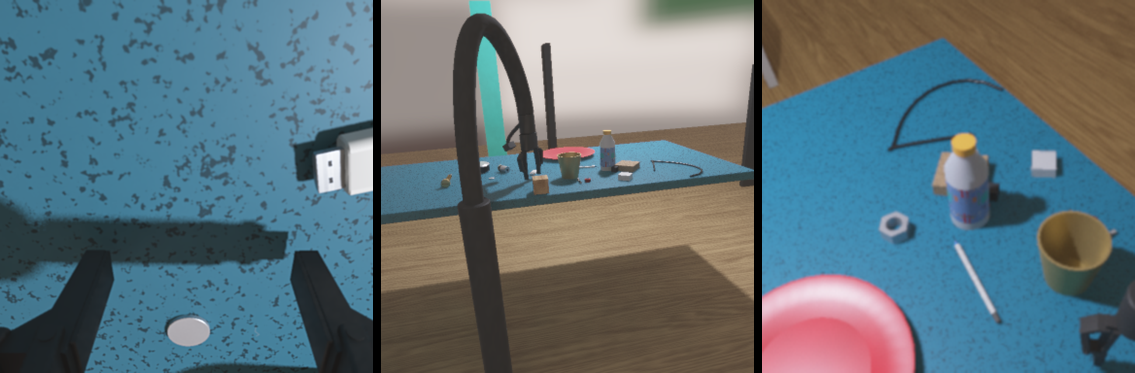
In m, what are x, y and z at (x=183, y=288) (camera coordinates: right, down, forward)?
(-0.001, 0.043, 0.142)

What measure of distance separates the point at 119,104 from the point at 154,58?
0.018m

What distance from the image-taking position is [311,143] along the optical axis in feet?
0.357

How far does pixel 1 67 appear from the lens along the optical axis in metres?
0.100

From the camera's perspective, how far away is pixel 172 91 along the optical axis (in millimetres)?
102

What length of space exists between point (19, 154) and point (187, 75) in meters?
0.060

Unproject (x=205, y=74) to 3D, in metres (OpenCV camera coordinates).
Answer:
(0.006, -0.033, 0.099)

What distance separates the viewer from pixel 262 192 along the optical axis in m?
0.118

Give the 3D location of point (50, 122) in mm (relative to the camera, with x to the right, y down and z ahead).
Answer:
(-42, -20, 108)

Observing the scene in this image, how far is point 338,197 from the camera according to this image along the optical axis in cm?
11.9

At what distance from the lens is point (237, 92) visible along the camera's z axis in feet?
0.333

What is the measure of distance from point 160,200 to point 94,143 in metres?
0.029

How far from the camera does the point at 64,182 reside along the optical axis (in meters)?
0.118

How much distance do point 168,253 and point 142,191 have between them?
1.14 inches

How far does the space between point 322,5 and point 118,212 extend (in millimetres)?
91

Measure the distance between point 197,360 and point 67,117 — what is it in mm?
128

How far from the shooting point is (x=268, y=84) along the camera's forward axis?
100 mm

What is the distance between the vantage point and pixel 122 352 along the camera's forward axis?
0.163m
